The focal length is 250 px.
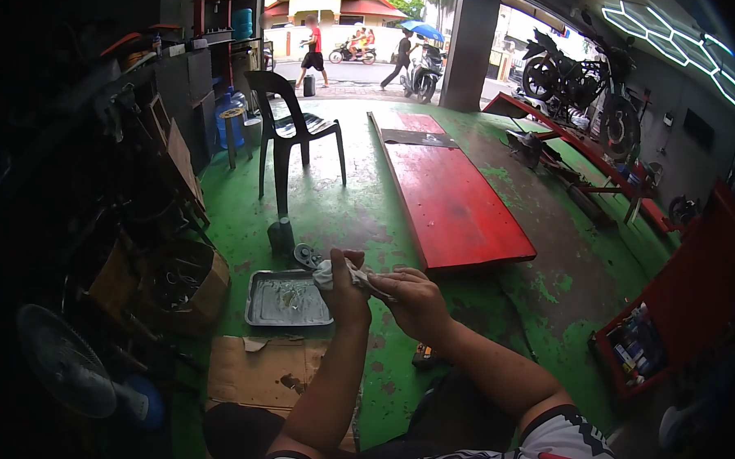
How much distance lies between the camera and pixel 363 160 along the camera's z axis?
1.823 meters

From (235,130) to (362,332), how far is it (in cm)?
181.2

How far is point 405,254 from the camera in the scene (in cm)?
118.3

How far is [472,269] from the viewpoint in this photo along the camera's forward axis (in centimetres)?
112.7

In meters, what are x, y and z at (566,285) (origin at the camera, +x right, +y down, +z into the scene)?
(1.104, 0.330, 1.058)

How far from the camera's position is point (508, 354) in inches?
12.49

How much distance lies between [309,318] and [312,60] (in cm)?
579.2

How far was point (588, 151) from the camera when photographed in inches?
54.17

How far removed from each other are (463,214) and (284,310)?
37.26 inches

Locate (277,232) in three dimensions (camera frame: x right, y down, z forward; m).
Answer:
(-0.382, 0.015, 1.023)

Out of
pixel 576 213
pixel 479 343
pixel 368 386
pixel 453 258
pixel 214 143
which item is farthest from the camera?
pixel 214 143

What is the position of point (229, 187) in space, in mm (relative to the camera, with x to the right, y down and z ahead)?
(-957, -284, 1546)

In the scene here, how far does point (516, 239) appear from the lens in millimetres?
1075

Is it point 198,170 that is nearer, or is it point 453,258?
point 453,258

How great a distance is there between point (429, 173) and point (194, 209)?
55.23 inches

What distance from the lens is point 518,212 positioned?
1.487 m

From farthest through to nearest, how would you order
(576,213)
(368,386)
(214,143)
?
(214,143) → (576,213) → (368,386)

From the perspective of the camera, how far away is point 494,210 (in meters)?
1.266

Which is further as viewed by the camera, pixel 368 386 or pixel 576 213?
pixel 576 213

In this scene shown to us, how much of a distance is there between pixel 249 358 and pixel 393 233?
2.906 ft

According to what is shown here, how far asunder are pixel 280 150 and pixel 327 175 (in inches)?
19.49

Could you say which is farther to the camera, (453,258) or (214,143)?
(214,143)

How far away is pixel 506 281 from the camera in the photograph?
3.537 feet
